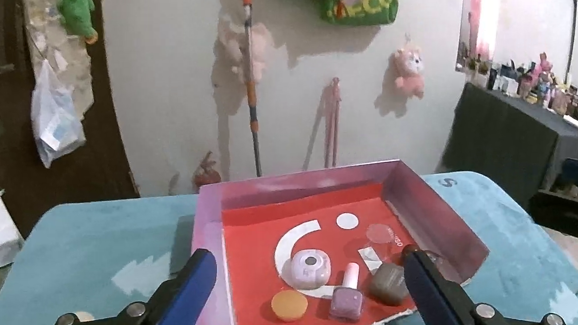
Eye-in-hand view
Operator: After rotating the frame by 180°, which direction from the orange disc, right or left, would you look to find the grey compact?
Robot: Left.
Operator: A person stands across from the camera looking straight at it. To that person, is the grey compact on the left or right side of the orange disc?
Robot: Left.
